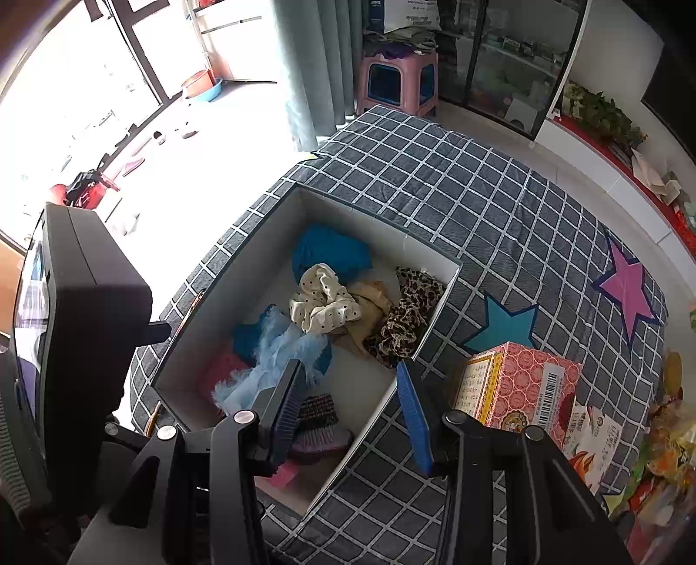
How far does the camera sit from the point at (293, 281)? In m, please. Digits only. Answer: 0.338
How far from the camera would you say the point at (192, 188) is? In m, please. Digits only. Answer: 1.168
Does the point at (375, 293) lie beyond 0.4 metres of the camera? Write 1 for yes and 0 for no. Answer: 0
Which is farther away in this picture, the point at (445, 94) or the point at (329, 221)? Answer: point at (445, 94)
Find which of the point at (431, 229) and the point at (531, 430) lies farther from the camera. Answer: point at (431, 229)
